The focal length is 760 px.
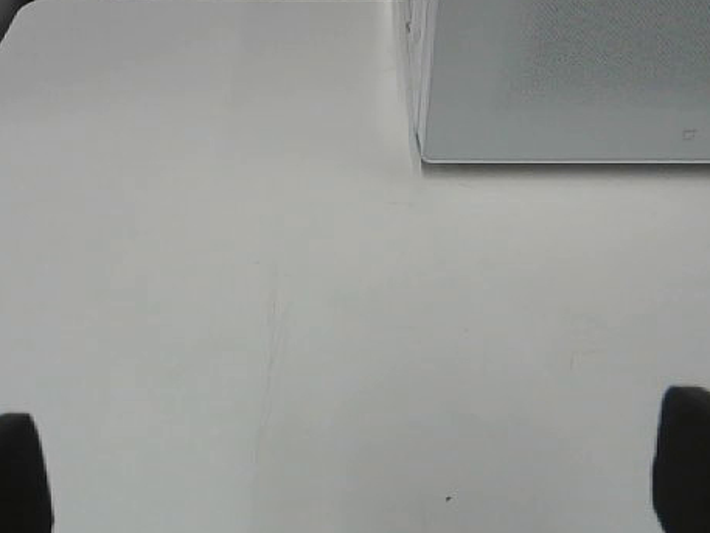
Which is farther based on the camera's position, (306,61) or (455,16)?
(306,61)

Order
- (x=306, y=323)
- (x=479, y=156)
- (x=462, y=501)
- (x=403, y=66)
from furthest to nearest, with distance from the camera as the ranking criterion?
(x=403, y=66), (x=479, y=156), (x=306, y=323), (x=462, y=501)

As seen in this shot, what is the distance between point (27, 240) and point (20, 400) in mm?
124

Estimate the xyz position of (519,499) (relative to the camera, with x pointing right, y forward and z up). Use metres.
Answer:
(0.080, 0.372, -0.113)

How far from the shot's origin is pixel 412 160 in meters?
0.54

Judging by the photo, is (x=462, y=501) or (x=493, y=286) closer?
(x=462, y=501)

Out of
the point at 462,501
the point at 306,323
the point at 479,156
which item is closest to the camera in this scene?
the point at 462,501

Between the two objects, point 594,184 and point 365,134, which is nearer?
point 594,184

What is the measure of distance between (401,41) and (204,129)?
18.8 centimetres

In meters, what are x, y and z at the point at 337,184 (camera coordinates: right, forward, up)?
(-0.012, 0.526, 0.057)

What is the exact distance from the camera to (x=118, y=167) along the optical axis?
540 millimetres

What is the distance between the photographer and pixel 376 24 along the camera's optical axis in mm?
659

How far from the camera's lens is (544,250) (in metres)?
0.48

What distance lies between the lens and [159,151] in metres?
0.55

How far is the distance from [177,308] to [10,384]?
9.8 centimetres

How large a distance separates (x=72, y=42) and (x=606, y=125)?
43.8 cm

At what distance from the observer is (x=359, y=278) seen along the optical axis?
46.8 centimetres

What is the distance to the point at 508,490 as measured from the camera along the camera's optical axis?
375mm

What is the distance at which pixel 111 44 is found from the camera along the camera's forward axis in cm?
64.4

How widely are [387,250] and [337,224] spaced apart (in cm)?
4.0

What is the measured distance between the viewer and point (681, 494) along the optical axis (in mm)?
114

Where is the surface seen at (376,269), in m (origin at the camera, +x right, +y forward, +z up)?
(0.013, 0.472, -0.002)

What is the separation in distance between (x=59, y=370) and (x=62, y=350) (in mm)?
14
